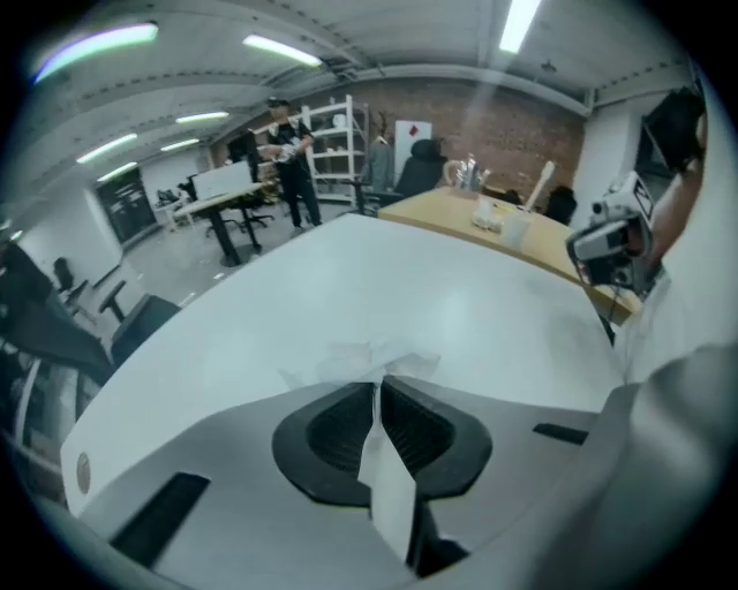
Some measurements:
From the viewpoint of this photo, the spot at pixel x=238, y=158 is 247.6 centimetres away.
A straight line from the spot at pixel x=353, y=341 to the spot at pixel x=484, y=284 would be 21.0 centimetres long.
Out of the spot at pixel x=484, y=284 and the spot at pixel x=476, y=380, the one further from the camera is the spot at pixel x=484, y=284.
